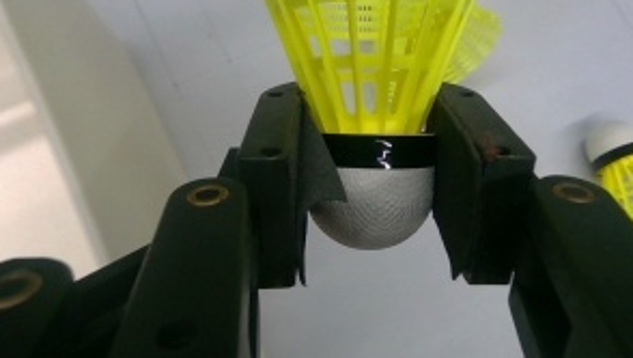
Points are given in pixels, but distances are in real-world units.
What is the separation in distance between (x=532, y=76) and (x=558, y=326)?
0.208 meters

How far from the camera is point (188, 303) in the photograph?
58 mm

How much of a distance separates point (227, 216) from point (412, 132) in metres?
0.049

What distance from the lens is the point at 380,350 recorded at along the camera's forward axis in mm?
231

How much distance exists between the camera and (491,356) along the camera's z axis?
232mm

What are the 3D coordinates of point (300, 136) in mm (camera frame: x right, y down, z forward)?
(-3, -9, 95)

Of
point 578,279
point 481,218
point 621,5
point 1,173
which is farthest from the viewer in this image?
point 621,5

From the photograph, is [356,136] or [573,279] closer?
[573,279]

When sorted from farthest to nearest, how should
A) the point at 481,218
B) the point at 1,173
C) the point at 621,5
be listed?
the point at 621,5 > the point at 1,173 > the point at 481,218

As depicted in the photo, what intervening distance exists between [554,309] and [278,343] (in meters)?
0.176

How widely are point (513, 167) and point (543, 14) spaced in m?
0.216

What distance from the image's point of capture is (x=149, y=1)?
0.802 feet

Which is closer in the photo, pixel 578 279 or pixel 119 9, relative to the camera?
pixel 578 279

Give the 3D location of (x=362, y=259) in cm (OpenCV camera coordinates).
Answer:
(2.3, 4.0, 23.6)

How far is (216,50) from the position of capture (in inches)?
9.58

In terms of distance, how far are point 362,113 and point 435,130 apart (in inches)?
0.66

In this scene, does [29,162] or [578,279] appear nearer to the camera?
[578,279]

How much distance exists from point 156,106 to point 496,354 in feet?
0.691

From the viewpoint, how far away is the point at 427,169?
0.332 ft

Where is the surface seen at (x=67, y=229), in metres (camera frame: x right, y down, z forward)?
(-0.118, 0.024, 0.230)

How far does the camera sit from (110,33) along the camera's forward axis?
0.223m

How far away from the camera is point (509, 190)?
0.080m

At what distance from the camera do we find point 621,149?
0.713 ft
